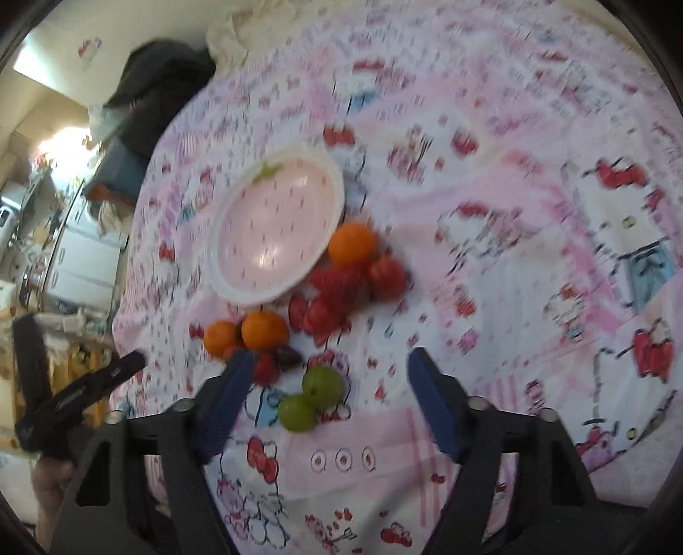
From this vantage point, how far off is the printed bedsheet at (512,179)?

about 6.4 inches

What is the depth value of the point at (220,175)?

about 14.7 inches

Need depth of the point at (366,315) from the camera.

about 8.2 inches

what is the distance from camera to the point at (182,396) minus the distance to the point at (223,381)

about 8.3 inches

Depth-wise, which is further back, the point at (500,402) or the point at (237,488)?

the point at (237,488)

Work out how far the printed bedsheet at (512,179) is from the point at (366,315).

about 6.6 inches

